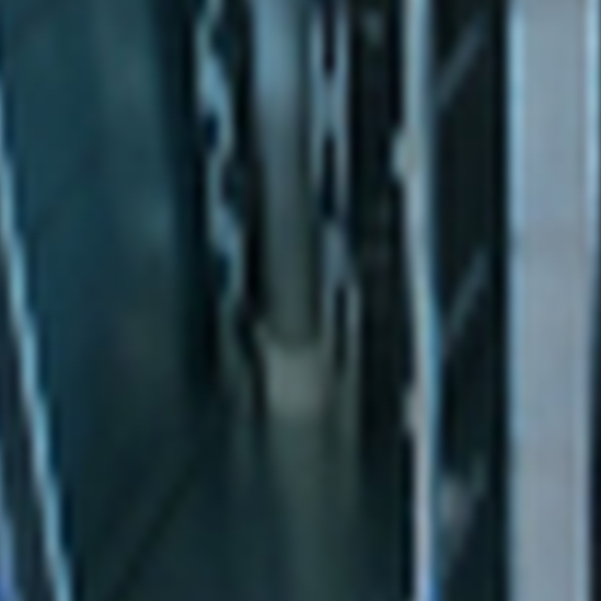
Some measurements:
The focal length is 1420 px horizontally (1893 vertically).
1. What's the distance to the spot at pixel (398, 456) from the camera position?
27.4cm
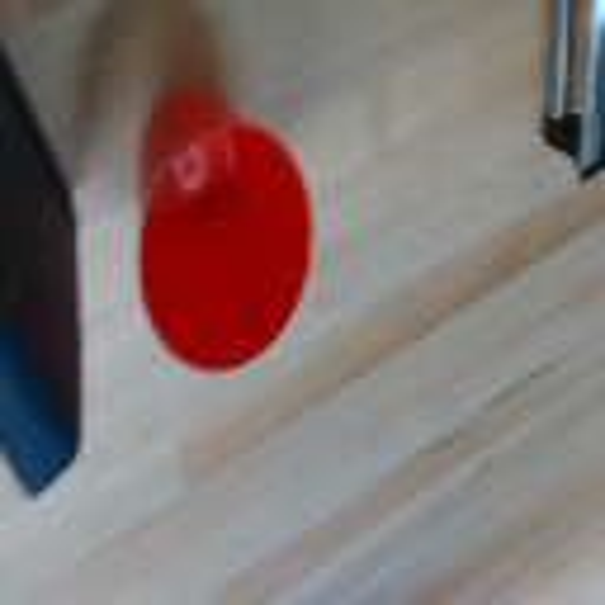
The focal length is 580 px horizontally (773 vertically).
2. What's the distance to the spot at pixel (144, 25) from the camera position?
27.9cm
